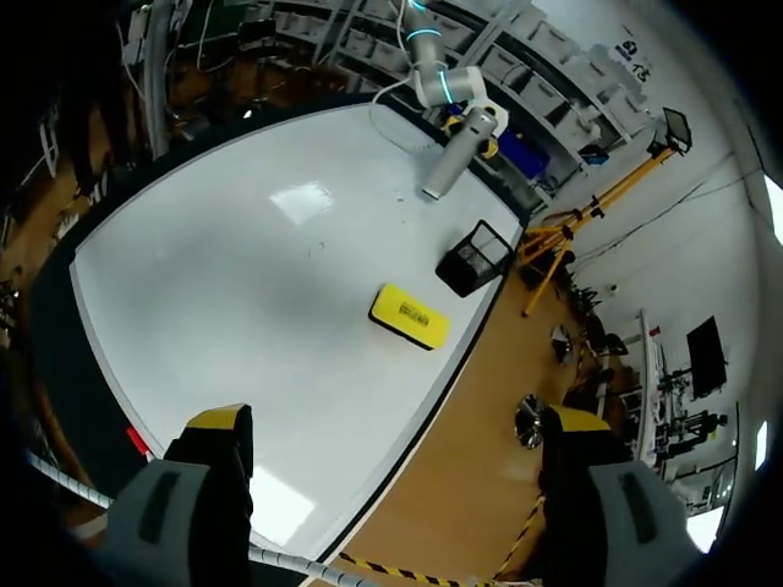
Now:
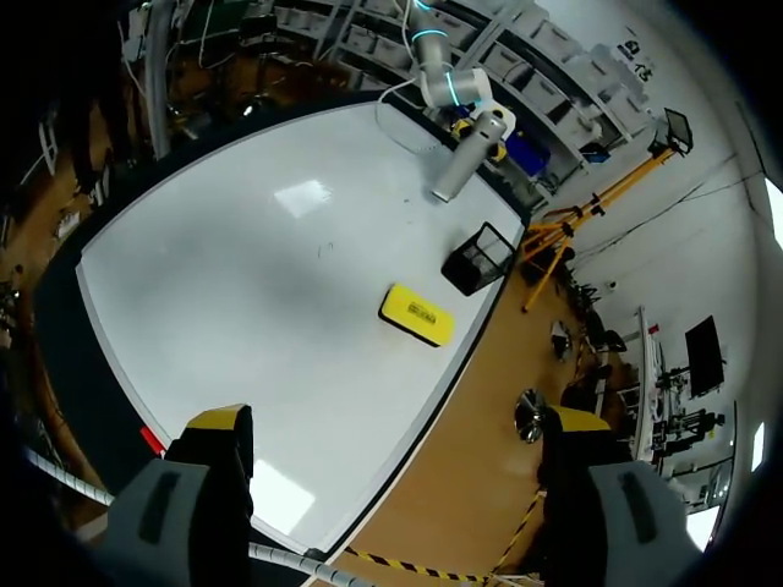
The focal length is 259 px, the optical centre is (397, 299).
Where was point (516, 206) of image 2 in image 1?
[515, 207]
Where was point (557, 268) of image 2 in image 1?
[557, 271]
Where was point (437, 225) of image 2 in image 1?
[431, 224]
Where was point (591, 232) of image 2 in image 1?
[591, 235]
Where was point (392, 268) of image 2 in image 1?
[384, 269]
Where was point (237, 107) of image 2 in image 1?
[237, 111]
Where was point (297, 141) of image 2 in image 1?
[290, 141]
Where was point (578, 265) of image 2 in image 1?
[578, 269]
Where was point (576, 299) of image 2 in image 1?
[577, 302]
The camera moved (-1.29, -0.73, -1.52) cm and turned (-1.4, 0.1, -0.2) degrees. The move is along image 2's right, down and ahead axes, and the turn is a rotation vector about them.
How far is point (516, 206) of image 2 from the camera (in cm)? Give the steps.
Match in image 1: (515, 207)
Lens distortion: too large to triangulate
Estimated depth ~ 69.5 cm
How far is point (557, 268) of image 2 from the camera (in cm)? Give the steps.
Match in image 1: (557, 271)
Lens distortion: too large to triangulate
Estimated depth ~ 216.0 cm
